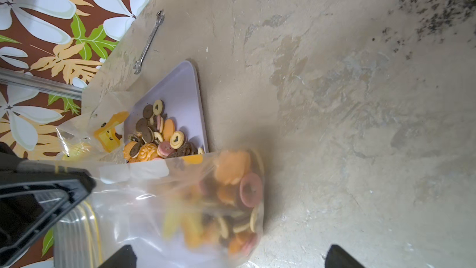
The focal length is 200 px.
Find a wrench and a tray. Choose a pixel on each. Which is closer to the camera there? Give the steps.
Wrench: pixel (159, 14), depth: about 43.5 cm
Tray: pixel (177, 89), depth: about 37.3 cm
Compare the depths: 37.3 < 43.5
Answer: tray
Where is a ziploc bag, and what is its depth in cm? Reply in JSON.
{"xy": [90, 135], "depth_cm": 36.5}
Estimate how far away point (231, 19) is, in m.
0.303
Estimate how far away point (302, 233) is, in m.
0.217
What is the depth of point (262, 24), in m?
0.266
